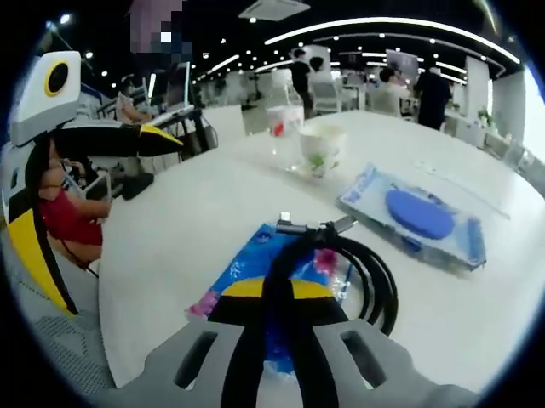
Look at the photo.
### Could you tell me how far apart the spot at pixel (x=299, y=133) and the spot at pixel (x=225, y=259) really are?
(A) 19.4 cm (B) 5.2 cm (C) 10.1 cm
A

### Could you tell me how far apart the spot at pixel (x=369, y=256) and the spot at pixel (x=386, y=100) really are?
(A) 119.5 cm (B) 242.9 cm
B

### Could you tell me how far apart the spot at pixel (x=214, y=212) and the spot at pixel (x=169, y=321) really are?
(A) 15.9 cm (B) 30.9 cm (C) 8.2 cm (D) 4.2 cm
A

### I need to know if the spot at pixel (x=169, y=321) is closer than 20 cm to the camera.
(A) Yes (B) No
A

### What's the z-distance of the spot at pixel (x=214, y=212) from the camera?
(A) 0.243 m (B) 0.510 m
A

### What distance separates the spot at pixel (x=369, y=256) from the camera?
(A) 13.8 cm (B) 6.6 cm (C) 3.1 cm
A

